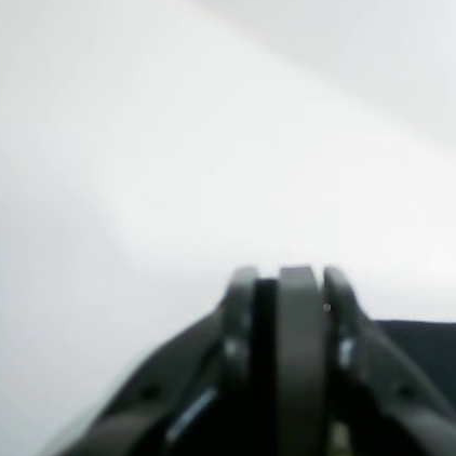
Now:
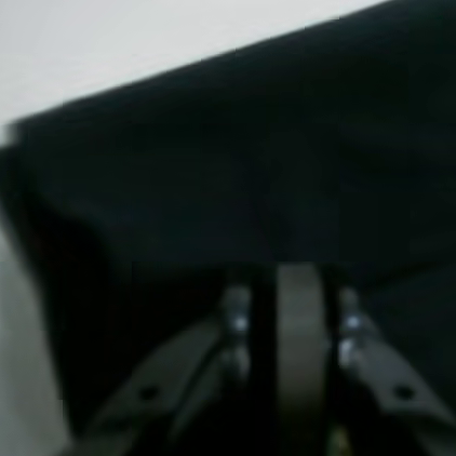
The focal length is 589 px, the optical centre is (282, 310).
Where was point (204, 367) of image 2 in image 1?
on the gripper
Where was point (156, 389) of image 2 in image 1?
on the gripper
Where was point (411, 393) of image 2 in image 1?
on the gripper
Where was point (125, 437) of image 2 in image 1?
on the gripper
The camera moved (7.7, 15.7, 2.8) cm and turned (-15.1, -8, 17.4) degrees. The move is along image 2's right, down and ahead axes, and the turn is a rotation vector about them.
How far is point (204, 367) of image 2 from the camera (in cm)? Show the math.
Same point in image 1: it moves with the camera, so can't triangulate
Depth ≈ 9.5 cm
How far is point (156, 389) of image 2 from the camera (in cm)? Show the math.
Same point in image 1: it moves with the camera, so can't triangulate
Depth ≈ 8.8 cm
